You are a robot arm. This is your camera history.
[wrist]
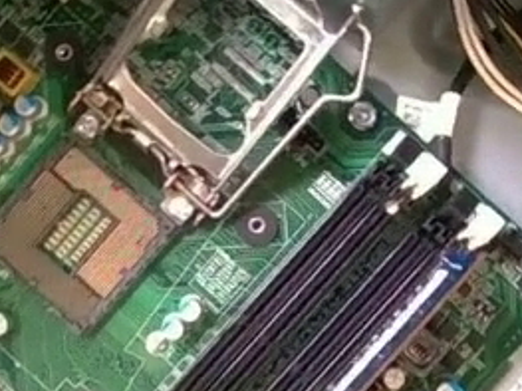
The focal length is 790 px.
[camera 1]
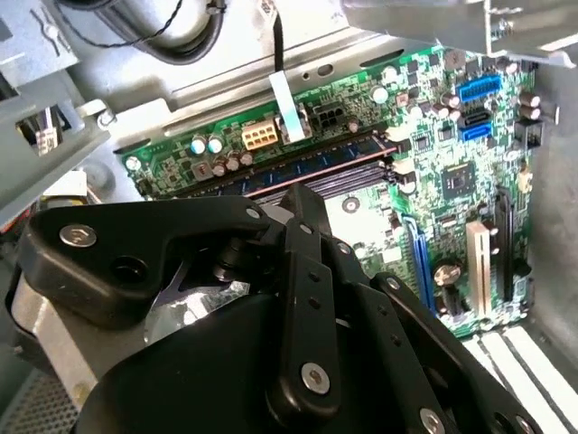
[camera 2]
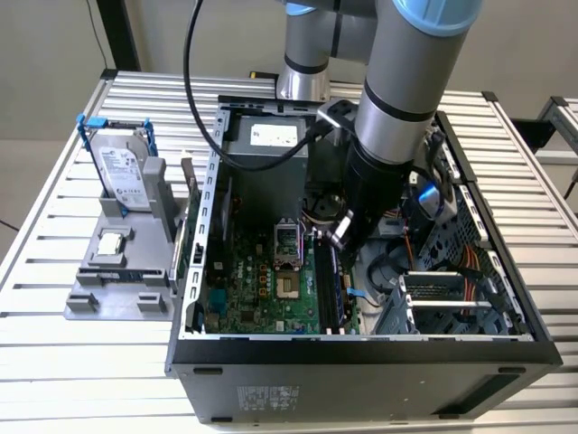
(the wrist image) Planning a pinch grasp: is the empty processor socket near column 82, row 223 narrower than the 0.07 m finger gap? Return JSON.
{"result": true}
